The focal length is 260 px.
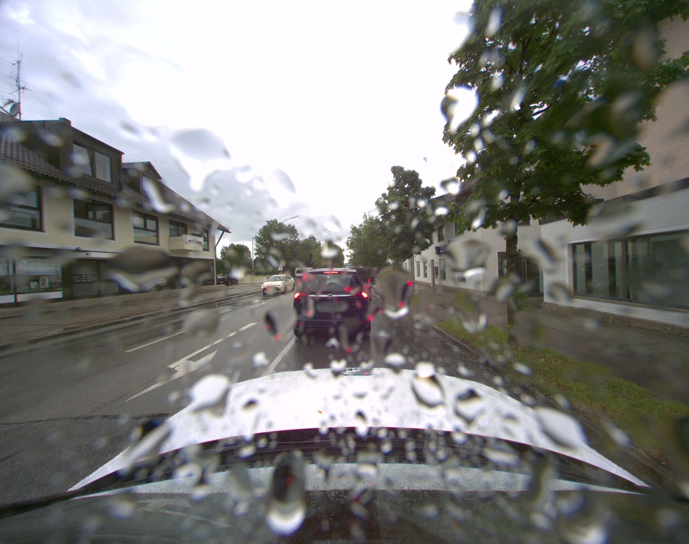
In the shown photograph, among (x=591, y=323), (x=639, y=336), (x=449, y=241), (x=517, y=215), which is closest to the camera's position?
(x=517, y=215)

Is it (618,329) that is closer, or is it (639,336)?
(639,336)

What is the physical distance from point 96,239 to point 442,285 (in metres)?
22.2

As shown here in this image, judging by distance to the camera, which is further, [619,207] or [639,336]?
[619,207]

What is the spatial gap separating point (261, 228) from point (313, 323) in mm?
43400

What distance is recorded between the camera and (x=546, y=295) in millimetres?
8608

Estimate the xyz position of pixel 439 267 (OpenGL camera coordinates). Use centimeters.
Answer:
(712, 23, -2027)

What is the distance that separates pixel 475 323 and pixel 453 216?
2860 millimetres

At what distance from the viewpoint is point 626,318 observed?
19.7ft

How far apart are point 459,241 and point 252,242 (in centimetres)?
3318

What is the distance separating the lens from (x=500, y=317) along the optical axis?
7.85m

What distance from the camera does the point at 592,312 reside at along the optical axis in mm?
6896

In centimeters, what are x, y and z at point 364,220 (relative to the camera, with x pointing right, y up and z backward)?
(275, 867, -4564)

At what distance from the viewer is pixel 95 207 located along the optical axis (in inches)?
642

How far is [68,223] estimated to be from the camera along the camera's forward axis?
13283 mm

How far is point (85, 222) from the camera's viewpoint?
1618 centimetres

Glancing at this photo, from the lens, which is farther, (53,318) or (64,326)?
(53,318)

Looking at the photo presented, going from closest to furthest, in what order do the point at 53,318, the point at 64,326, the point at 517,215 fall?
the point at 517,215 < the point at 64,326 < the point at 53,318

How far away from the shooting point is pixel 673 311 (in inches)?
203

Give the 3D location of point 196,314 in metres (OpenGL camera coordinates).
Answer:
(-6.08, -1.74, -10.28)

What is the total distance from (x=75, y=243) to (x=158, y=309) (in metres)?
6.67

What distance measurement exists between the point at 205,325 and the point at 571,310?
1099 cm

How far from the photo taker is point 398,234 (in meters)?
15.7
